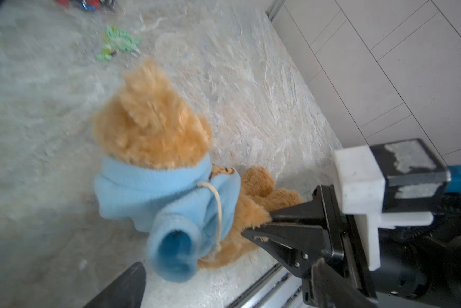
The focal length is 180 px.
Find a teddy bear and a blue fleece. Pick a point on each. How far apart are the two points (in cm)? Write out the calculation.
Teddy bear: at (188, 201), depth: about 13.3 cm
Blue fleece: at (170, 208), depth: about 12.3 cm
Offset across the image: about 1.0 cm
Depth offset = 13.3 - 12.3 = 1.0 cm
Distance = sqrt(offset across the image^2 + depth offset^2) = sqrt(1.0^2 + 1.0^2) = 1.4 cm
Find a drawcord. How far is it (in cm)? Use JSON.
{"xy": [202, 184], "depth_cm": 15.4}
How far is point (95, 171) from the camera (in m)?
0.24
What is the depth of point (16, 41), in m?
0.25
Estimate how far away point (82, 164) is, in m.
0.23
